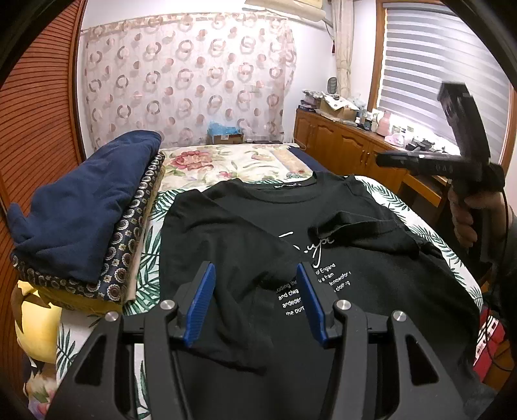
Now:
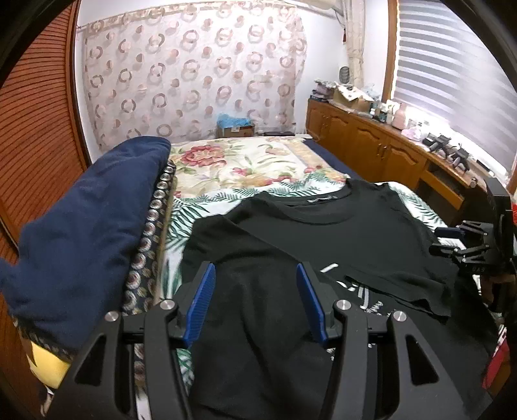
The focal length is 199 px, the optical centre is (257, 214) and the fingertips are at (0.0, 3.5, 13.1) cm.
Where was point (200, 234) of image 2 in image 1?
[179, 204]
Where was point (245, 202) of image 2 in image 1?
[218, 184]
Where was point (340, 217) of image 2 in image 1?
[302, 199]
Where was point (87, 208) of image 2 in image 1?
[93, 177]
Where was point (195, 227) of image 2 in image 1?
[175, 198]
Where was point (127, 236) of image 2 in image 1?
[123, 193]
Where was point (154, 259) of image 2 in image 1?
[136, 225]
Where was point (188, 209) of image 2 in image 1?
[173, 191]
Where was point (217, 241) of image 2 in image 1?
[193, 211]
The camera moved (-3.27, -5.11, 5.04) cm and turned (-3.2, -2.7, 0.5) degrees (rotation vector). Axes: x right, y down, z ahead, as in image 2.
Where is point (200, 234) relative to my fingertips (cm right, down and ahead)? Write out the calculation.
Same point in image 1: (179, 204)
Lens distortion: small
Without the rotation = (179, 204) rotated by (3.2, 2.7, -0.5) degrees = (189, 194)
Disparity in y = 194 - 234 = -40 px
Pixels from centre = 194 - 214 = -20 px
Depth = (focal length * move down - pixels from centre * move ahead) / disparity = (199 * (-5.11) - (-20) * 5.04) / (-40) = (-1016.89 - (-100.8)) / (-40) = -916.09 / (-40) = 22.9 cm
Right of the camera: about -6.8 cm
Down from the camera: about 2.4 cm
From the fingertips = (right, down, depth) - fingertips = (-6.8, 2.4, 22.9) - (0.0, 3.5, 13.1) = (-6.8, -1.1, 9.8) cm
Is that point where the fingertips would close? no
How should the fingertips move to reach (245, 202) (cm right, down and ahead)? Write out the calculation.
Same point in image 1: (218, 184)
Lens distortion: small
Without the rotation = (218, 184) rotated by (3.2, 2.7, -0.5) degrees = (227, 173)
Disparity in y = 173 - 202 = -29 px
Pixels from centre = 173 - 214 = -41 px
Depth = (focal length * move down - pixels from centre * move ahead) / disparity = (199 * (-5.11) - (-41) * 5.04) / (-29) = (-1016.89 - (-206.64)) / (-29) = -810.25 / (-29) = 27.9 cm
Right of the camera = (x - centre x) * depth / focal length = (245 - 257) * 27.9 / 199 = -1.7 cm
Down from the camera = (y - centre y) * depth / focal length = (202 - 214) * 27.9 / 199 = -1.7 cm
From the fingertips = (right, down, depth) - fingertips = (-1.7, -1.7, 27.9) - (0.0, 3.5, 13.1) = (-1.7, -5.2, 14.8) cm
Is that point where the fingertips would close? no
